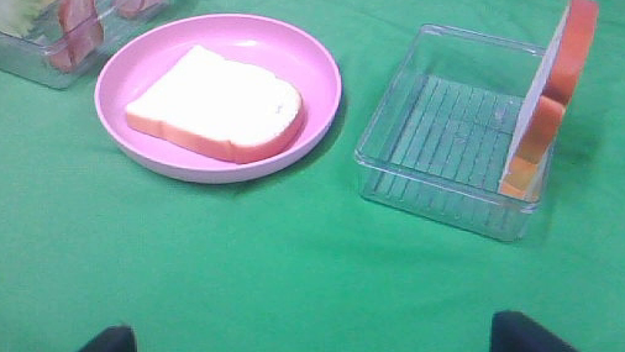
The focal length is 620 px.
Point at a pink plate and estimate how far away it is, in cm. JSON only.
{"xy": [271, 43], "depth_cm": 58.8}
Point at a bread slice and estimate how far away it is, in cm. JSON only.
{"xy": [219, 106], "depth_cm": 50.3}
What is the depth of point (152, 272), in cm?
43.0
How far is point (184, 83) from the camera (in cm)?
52.2
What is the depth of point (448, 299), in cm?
41.6
